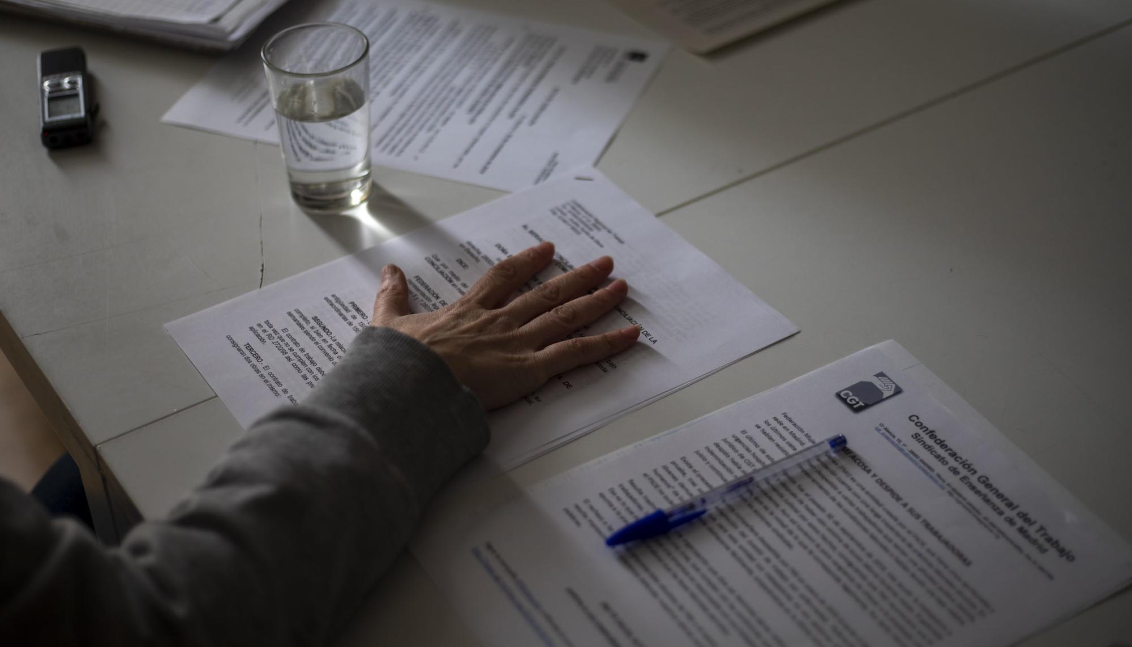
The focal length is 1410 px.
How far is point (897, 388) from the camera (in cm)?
77.2
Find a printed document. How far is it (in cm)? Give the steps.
Location: (447, 265)
Endpoints: (171, 333), (791, 324)
Apparent span = sqrt((791 - 171)^2 + (333 - 324)^2) = 620 px
Physical span ≈ 35.7 cm
Depth = focal length * physical span / apparent span = 1410 * 35.7 / 620 = 81.2 cm
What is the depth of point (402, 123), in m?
0.970
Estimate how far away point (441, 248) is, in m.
0.862
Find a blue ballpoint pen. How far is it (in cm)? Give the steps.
Location: (721, 495)
Endpoints: (605, 544), (843, 438)
Apparent span = sqrt((843 - 605)^2 + (544 - 438)^2) = 261 px
Physical span ≈ 13.1 cm
Depth = focal length * physical span / apparent span = 1410 * 13.1 / 261 = 70.8 cm
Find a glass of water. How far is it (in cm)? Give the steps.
Location: (321, 111)
Endpoints: (310, 22), (333, 210)
Apparent span = sqrt((333 - 310)^2 + (210 - 22)^2) = 189 px
Physical span ≈ 11.7 cm
Depth = focal length * physical span / apparent span = 1410 * 11.7 / 189 = 87.3 cm
